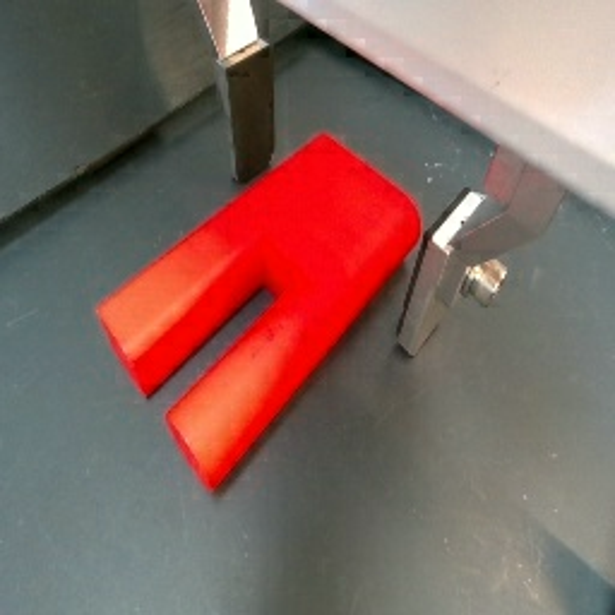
Range to the surface at (445, 575) in centimetres? Just the number.
Answer:
9.8
Range to the surface at (558, 479) in centimetres? Just the number.
Answer:
11.2
Range to the surface at (327, 589) in centimetres? Just the number.
Answer:
9.5
Range to the surface at (224, 496) in centimetres? Just the number.
Answer:
10.4
Range to the surface at (109, 311) in centimetres? Just the number.
Answer:
10.8
